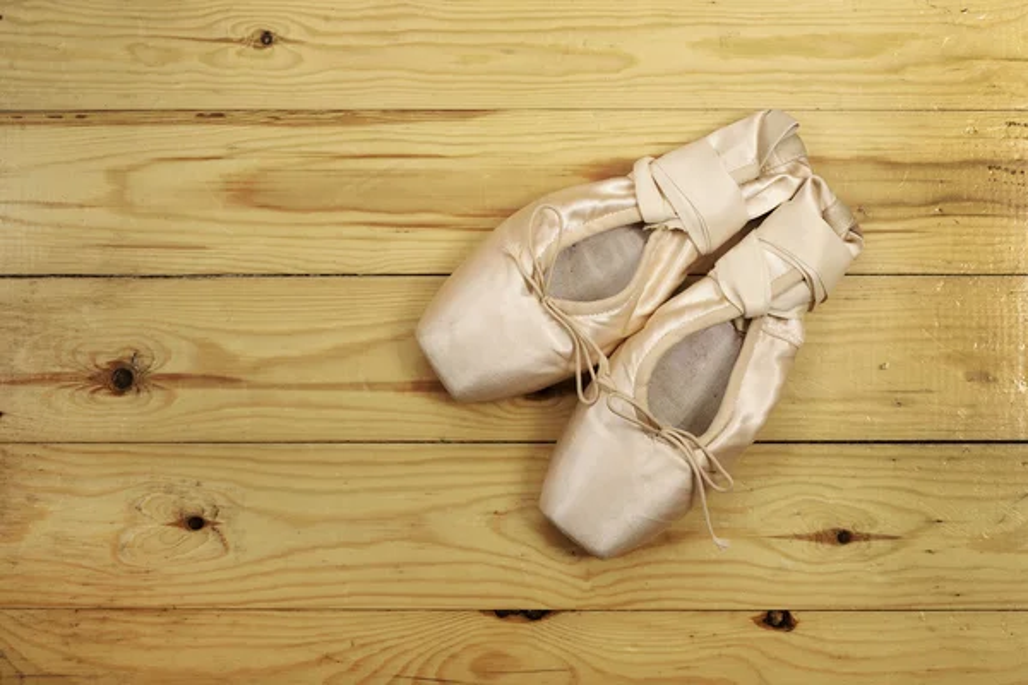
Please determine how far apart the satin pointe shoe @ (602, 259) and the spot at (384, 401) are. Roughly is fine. A straight line from the satin pointe shoe @ (602, 259) to the spot at (384, 401) would be 146mm long.
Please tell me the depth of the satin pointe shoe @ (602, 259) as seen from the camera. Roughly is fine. Seen from the camera, the satin pointe shoe @ (602, 259) lies at a depth of 816mm.
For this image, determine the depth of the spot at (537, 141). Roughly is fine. In camera coordinates, the spot at (537, 141) has a depth of 854mm.
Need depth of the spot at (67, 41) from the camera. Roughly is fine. In this image, the depth of the spot at (67, 41) is roughly 863mm.
